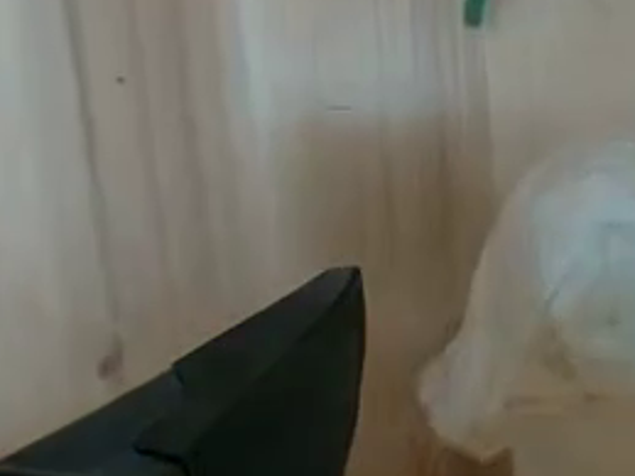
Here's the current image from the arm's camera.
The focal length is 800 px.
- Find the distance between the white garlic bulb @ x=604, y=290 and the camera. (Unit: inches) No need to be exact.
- 4 in
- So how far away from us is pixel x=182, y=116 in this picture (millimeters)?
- 156 mm
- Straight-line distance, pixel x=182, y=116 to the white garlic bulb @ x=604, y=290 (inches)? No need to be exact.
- 3 in
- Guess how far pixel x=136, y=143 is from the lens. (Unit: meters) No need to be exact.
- 0.16 m
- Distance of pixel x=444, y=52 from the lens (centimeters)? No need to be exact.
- 14 cm
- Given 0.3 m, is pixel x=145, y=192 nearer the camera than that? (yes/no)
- Yes
